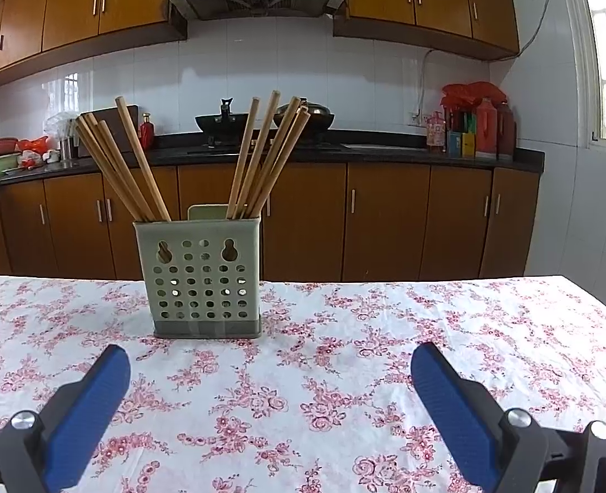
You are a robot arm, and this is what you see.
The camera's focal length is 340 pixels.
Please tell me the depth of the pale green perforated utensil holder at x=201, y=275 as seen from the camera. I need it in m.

0.35 m

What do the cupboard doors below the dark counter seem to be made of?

Brown wood

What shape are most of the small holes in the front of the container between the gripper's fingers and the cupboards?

Round or oval

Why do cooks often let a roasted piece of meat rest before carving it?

Resting helps the meat hold on to its juices when it is cut.

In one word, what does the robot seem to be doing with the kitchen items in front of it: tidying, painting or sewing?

Tidying

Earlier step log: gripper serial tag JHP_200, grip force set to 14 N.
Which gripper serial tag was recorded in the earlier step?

The recorded gripper serial tag was JHP_200.

